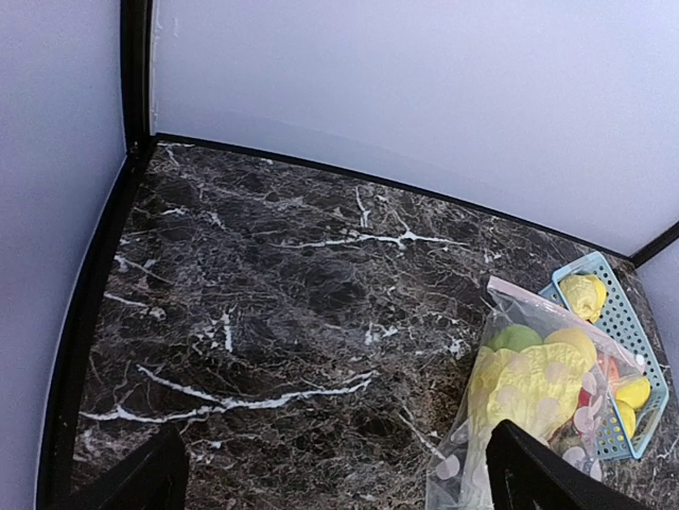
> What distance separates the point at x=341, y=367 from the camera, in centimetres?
35.5 cm
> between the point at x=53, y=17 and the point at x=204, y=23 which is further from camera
the point at x=204, y=23
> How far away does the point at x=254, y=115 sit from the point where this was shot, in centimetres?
45.2 cm
